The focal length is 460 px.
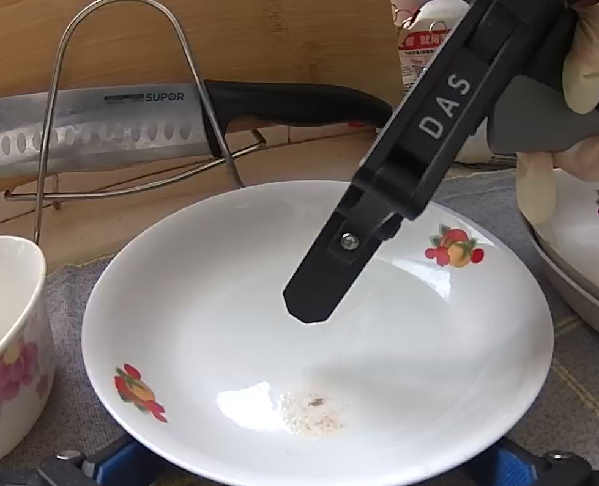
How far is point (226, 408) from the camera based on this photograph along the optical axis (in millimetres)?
147

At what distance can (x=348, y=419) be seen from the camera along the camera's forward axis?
14.4 centimetres

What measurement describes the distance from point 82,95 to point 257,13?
0.122 metres

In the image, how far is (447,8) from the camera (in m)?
0.366

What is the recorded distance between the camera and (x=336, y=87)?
0.286m

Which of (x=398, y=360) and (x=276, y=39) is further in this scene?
(x=276, y=39)

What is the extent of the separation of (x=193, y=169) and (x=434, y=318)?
0.163 metres

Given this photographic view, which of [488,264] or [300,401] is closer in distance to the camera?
[300,401]

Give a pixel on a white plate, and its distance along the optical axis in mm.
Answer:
(260, 348), 175 mm

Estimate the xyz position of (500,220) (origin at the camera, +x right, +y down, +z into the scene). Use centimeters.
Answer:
(13.1, -1.8, 28.1)

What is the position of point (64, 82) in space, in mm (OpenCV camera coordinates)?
(-135, -98, 230)

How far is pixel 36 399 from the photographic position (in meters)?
0.137

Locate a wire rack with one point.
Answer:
(47, 121)

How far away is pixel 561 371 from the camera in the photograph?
16.7 cm

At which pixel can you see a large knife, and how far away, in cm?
(77,134), 23.6 cm

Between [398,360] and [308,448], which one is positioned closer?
[308,448]

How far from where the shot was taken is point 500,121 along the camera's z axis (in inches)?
6.12

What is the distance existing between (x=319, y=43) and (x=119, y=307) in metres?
0.224

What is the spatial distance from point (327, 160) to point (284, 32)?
0.122m

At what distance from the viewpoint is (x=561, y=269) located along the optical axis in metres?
0.178
